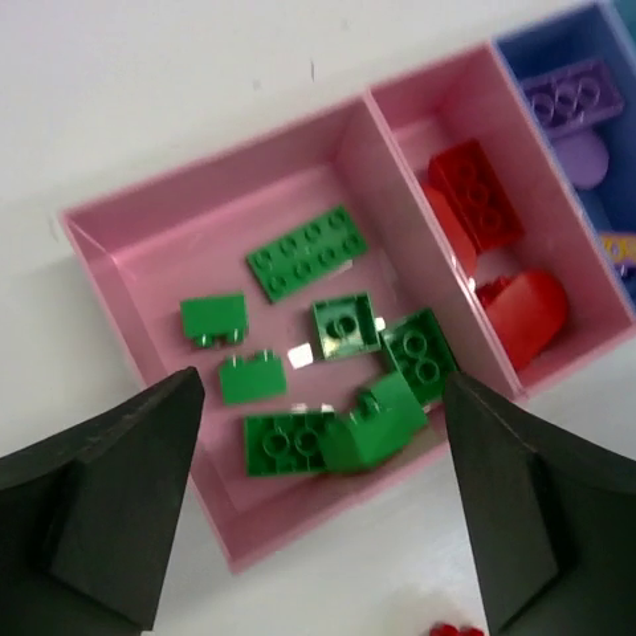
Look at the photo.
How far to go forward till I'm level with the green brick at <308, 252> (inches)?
5.3 inches in the pointing direction.
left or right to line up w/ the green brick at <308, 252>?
Left, as far as I can tell.
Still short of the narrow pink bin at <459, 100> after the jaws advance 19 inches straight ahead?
No
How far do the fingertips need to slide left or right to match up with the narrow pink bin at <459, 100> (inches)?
From here, 3.0 inches right.
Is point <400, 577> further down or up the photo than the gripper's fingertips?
In the photo, point <400, 577> appears further down.
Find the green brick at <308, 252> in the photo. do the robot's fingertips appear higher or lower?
In the photo, the robot's fingertips appear lower than the green brick at <308, 252>.
